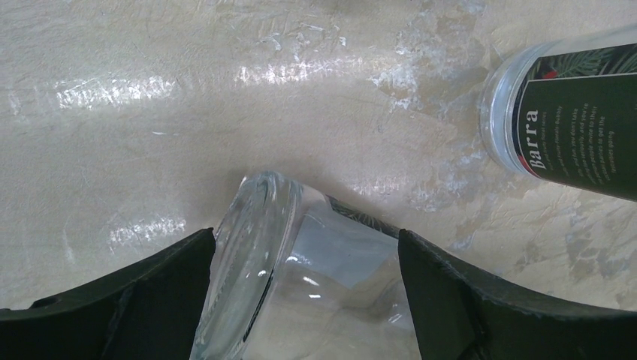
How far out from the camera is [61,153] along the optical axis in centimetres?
17.1

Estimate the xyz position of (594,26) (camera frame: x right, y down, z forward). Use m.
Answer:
(0.202, -0.117, 0.238)

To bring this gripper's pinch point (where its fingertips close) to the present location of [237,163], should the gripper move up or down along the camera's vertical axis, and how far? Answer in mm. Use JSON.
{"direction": "up", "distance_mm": 36}

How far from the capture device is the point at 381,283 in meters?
0.23

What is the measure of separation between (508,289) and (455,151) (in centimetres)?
16.7

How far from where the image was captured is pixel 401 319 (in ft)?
0.82

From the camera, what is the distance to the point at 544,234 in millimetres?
272

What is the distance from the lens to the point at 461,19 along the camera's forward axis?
0.21m

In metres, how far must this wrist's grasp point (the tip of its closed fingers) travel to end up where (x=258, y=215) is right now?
0.05

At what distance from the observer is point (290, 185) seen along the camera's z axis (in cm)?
19.6

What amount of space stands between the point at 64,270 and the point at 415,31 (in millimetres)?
256

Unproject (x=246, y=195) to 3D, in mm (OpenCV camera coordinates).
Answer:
(-47, 8, 197)

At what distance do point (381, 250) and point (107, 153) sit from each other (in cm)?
17.8

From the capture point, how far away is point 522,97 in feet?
0.63

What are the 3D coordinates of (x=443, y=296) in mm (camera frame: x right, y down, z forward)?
(35, 34, 95)

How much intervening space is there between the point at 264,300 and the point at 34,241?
5.28 inches

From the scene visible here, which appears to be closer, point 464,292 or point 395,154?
point 464,292

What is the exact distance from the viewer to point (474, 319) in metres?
0.08

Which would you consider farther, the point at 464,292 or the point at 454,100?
the point at 454,100

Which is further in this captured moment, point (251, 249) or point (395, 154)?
point (395, 154)

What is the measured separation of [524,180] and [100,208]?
0.971 feet

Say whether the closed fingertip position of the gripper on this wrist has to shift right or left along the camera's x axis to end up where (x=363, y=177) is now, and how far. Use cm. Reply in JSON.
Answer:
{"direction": "right", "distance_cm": 3.5}

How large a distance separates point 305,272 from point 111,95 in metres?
0.15

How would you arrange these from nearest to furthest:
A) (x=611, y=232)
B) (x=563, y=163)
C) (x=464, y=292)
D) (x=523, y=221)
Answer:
(x=464, y=292) → (x=563, y=163) → (x=523, y=221) → (x=611, y=232)

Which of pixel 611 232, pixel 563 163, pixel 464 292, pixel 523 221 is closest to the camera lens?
pixel 464 292

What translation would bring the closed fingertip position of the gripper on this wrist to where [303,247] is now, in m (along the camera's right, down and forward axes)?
(-0.005, 0.017, 0.056)

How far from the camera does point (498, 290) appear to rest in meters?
0.08
